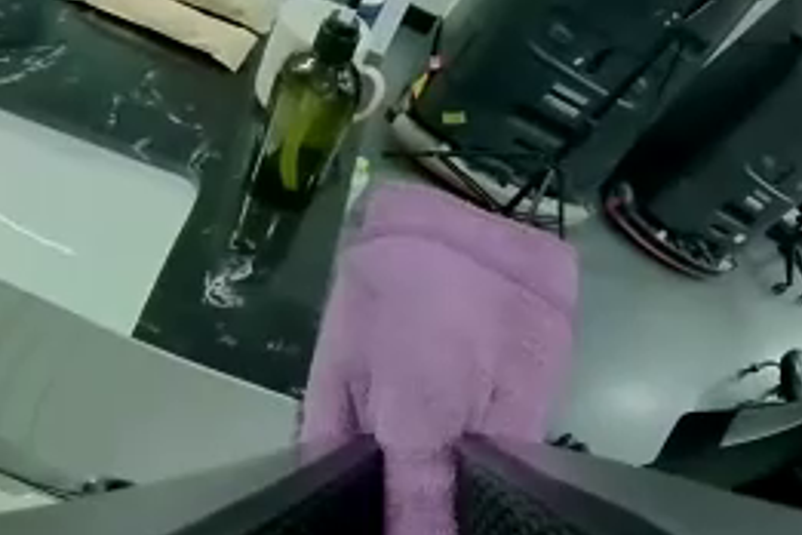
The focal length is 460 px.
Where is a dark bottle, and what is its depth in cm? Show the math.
Position in the image: (321, 87)
Opposite edges: (270, 90), (344, 127)
Size in the image = √((344 - 270)² + (127 - 90)²) = 83 px
Real size ≈ 5.7 cm
Distance = focal length × real size / size in the image = 460 × 5.7 / 83 = 31.6 cm
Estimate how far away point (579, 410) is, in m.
1.081
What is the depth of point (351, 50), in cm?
28.2
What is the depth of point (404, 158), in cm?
128.4
